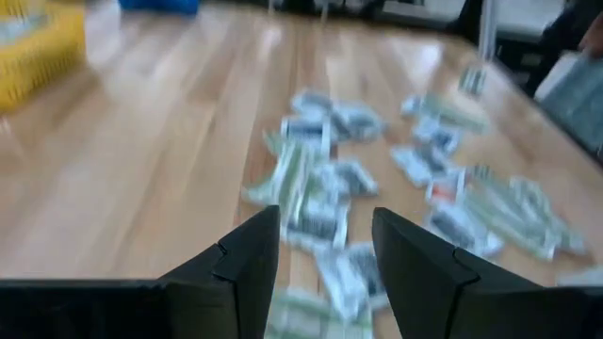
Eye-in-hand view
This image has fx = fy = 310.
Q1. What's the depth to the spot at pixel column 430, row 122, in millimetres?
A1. Approx. 376 mm.

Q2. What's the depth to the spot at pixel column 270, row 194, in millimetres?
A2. Approx. 252 mm.

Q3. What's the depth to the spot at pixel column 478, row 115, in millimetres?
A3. Approx. 412 mm.

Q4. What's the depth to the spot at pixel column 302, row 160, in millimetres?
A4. Approx. 283 mm.

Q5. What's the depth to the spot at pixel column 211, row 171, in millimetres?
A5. Approx. 268 mm.

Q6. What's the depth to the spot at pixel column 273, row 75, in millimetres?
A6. Approx. 414 mm.

